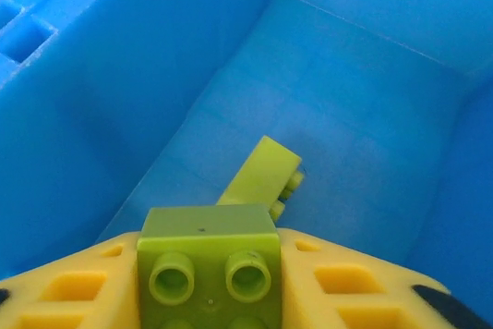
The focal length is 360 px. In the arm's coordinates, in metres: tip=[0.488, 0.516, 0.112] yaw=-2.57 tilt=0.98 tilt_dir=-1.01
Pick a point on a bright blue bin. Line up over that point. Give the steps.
Bright blue bin: pixel (198, 23)
Where the gripper would land: (209, 248)
Gap right in the picture: about -0.002 m
Gap up in the picture: about 0.094 m
Picture right, in the arm's axes = (cos(yaw), sin(yaw)) = (cos(-2.57), sin(-2.57)) = (-0.841, -0.541)
Picture up, in the arm's axes = (-sin(yaw), cos(yaw)) = (0.541, -0.841)
Move = gap right * picture right + gap up * picture up = -0.002 * (-0.841, -0.541) + 0.094 * (0.541, -0.841) = (0.053, -0.078) m
New position = tip + move = (0.488, 0.516) + (0.053, -0.078) = (0.541, 0.438) m
Distance to move = sqrt(0.053^2 + (-0.078)^2) = 0.094 m
Lined up before moving (within 0.02 m)? 0.094 >= 0.02, so no
